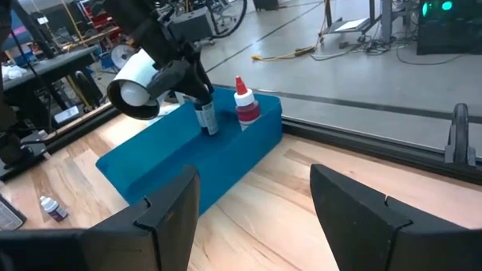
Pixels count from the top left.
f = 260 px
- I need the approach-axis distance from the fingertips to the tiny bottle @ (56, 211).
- 23.8 cm
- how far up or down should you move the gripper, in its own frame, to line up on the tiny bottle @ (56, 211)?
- down: 20.9 cm
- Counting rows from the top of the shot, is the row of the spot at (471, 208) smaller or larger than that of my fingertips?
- larger
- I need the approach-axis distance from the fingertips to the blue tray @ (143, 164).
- 30.1 cm
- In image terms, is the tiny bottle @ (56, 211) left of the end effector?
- yes
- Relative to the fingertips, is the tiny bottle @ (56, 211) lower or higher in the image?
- lower
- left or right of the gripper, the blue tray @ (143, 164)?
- left
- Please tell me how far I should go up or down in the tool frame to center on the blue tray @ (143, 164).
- down: 15.7 cm
